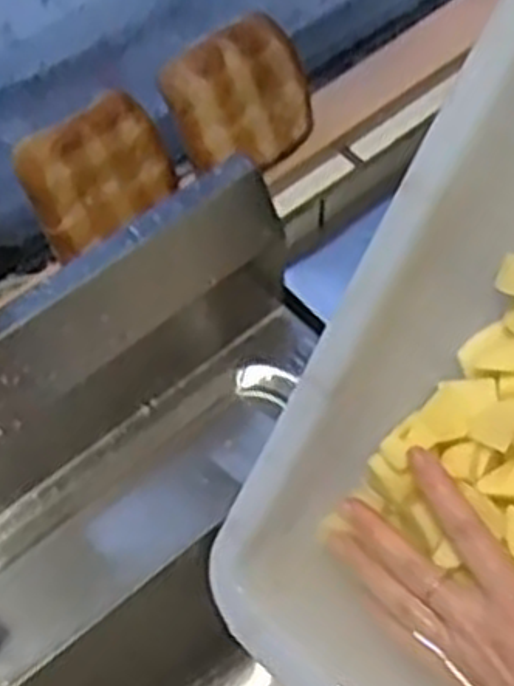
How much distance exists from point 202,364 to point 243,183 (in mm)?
121

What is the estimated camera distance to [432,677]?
1.707 ft

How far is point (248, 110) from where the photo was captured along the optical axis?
677mm

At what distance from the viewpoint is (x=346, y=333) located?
47.3 centimetres

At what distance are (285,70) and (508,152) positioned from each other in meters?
0.238

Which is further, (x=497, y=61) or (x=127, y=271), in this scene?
(x=127, y=271)

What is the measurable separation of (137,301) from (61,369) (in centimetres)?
5.5

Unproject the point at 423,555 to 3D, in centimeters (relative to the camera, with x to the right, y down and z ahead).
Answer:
(8.3, 10.6, 53.8)

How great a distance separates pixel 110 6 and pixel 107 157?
0.316 m

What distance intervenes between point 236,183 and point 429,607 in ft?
0.834

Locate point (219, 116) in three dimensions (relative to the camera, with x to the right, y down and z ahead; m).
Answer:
(-0.022, -0.133, 0.666)

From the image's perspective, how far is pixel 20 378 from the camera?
56.5 centimetres

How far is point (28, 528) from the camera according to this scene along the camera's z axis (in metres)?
0.620

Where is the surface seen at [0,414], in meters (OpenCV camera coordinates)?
(-0.129, 0.037, 0.559)

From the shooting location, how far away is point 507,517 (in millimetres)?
524

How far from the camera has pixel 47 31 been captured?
89.0cm

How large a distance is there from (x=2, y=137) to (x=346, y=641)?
18.70 inches

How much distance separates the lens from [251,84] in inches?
26.49

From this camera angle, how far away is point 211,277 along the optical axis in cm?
62.3
